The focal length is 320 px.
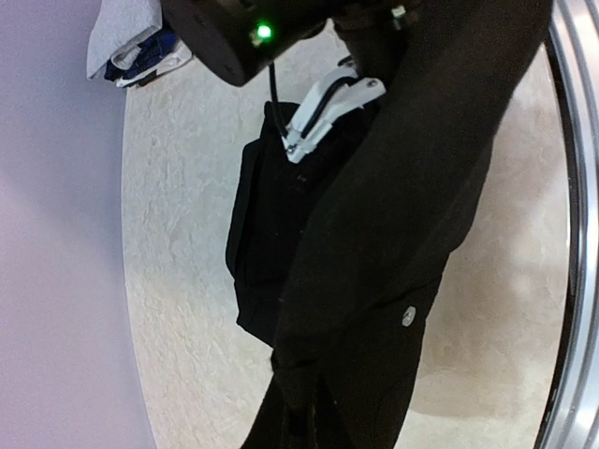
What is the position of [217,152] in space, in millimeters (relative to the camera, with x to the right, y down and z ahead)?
(-105, -88, 406)

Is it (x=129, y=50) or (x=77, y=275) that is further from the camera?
(x=77, y=275)

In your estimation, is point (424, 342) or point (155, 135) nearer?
point (424, 342)

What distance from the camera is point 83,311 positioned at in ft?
1.72

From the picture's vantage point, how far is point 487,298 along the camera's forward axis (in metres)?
0.23

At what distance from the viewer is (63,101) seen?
19.22 inches

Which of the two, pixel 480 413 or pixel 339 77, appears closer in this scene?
pixel 339 77

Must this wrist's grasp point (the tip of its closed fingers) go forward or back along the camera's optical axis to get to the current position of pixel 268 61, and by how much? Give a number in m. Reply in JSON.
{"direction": "forward", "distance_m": 0.020}

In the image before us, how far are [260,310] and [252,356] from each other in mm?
77

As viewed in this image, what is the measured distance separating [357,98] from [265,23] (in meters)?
0.09

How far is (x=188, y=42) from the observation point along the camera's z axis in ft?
0.41

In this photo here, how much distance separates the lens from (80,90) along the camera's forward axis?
0.51 m

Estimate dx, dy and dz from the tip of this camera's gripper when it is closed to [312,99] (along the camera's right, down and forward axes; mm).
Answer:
(9, -126, 93)

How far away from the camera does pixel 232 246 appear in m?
0.37

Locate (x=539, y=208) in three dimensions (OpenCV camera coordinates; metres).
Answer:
(0.189, -0.009, 0.200)

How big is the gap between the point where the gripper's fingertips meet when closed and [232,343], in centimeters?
33.9

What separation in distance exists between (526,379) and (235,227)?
341 millimetres

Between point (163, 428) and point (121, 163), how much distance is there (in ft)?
1.91

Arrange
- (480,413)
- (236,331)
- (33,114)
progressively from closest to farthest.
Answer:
(480,413) → (236,331) → (33,114)

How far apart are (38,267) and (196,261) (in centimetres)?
34.1

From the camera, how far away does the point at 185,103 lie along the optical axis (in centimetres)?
45.2

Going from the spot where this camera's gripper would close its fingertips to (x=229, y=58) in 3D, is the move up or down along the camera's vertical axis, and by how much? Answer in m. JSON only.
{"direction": "up", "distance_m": 0.113}

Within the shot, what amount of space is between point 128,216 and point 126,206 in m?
0.02

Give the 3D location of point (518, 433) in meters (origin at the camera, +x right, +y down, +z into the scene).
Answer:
(0.202, 0.195, 0.196)

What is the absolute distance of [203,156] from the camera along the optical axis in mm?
425

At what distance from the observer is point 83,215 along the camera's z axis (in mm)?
538

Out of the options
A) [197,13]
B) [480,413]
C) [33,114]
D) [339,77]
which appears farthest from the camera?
[33,114]
